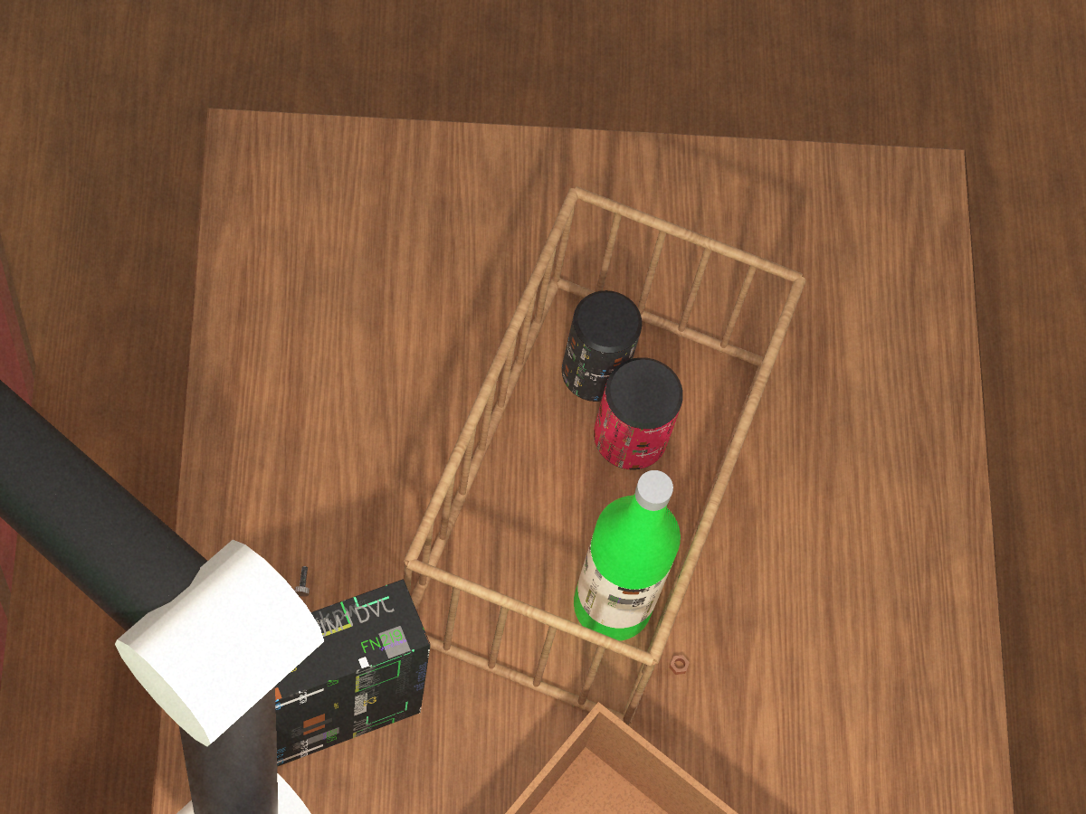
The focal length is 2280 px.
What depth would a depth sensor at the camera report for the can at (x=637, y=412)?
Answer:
Around 2.14 meters
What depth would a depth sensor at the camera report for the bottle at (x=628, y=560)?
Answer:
Around 1.99 meters
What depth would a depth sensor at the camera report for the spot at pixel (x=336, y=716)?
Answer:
Around 2.02 meters
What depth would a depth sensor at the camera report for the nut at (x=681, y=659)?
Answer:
Around 2.16 meters
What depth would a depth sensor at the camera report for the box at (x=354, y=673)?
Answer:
Around 1.92 meters
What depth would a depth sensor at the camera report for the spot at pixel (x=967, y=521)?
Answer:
Around 2.25 meters
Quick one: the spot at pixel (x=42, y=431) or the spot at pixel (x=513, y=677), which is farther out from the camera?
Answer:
The spot at pixel (x=513, y=677)
